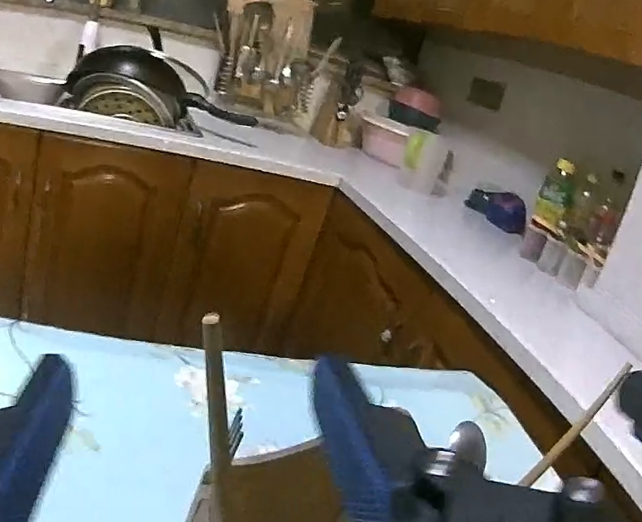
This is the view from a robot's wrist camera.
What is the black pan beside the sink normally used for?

It is normally used for cooking or frying food.

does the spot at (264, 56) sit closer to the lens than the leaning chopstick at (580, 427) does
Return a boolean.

false

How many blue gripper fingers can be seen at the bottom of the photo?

Two blue fingers

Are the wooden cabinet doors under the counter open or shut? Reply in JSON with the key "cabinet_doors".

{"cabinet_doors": "shut"}

